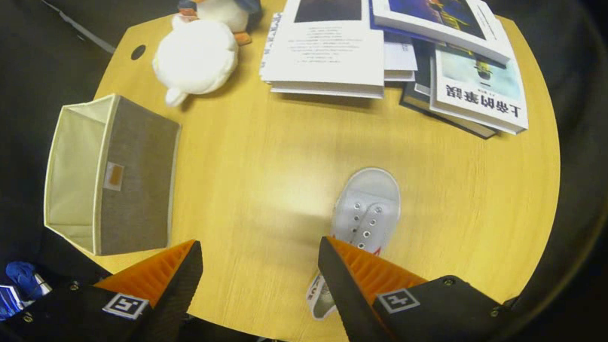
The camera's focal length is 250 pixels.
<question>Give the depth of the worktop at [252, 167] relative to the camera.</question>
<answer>It's about 38.8cm away.</answer>
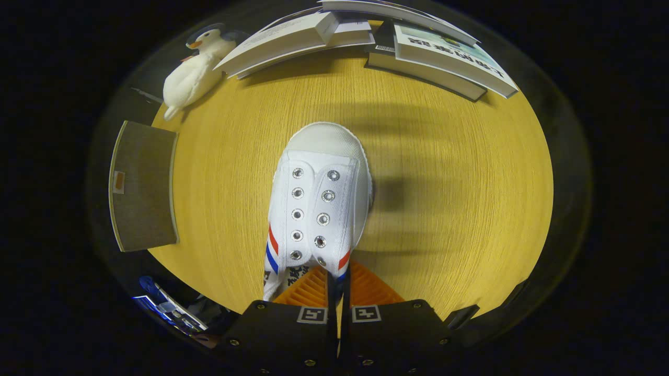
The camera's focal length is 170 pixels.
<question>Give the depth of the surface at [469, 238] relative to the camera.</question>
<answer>It's about 16.2cm away.</answer>
